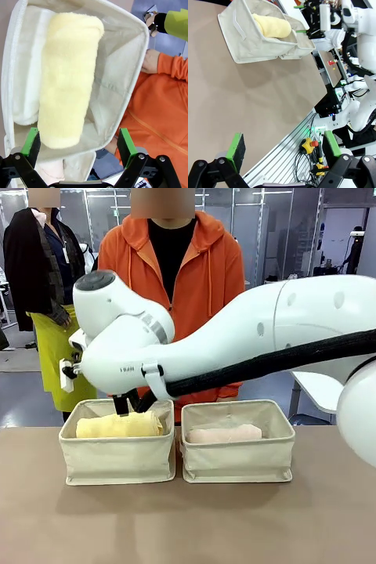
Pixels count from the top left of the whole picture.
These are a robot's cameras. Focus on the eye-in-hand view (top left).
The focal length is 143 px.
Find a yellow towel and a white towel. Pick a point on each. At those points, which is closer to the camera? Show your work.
Yellow towel: pixel (70, 78), depth ≈ 18.3 cm
White towel: pixel (27, 101), depth ≈ 21.5 cm
Compare the depths: 18.3 < 21.5
Closer to the camera: yellow towel
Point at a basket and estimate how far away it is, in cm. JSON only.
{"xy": [116, 70], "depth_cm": 28.6}
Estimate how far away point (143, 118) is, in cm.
47.1
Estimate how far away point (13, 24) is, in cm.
12.6
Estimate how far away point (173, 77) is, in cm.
46.6
